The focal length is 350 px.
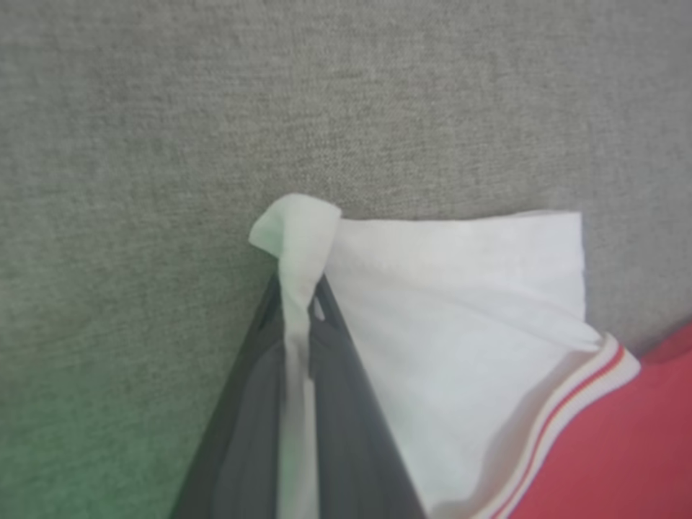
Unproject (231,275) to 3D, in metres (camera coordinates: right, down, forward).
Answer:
(-0.029, 0.004, 0.086)

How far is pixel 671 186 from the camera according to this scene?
6.03 inches

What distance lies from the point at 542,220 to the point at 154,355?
0.123m

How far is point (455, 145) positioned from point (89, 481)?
13.2 centimetres

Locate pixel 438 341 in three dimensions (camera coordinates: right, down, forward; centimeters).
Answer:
(2.8, 2.5, 11.0)

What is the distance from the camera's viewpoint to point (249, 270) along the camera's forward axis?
0.088 meters

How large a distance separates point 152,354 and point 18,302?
31 millimetres

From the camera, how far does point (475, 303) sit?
114mm

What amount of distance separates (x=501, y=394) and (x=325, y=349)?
7.7 centimetres

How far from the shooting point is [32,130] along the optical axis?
0.068m

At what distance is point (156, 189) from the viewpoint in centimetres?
7.8

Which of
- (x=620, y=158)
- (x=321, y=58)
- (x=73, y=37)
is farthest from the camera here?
(x=620, y=158)

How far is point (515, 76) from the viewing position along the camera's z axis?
115 millimetres

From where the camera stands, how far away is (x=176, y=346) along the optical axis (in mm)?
83

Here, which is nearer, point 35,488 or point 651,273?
point 35,488

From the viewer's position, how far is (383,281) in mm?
102

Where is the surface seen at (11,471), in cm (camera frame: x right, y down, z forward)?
(-7.6, 4.9, 7.2)

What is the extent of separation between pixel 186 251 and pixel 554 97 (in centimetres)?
12.8

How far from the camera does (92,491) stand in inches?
3.11

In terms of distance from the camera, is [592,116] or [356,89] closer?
[356,89]

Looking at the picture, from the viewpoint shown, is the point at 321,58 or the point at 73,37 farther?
the point at 321,58

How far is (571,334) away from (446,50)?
0.344 ft

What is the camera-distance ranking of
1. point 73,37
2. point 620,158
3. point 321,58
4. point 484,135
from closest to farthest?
point 73,37, point 321,58, point 484,135, point 620,158
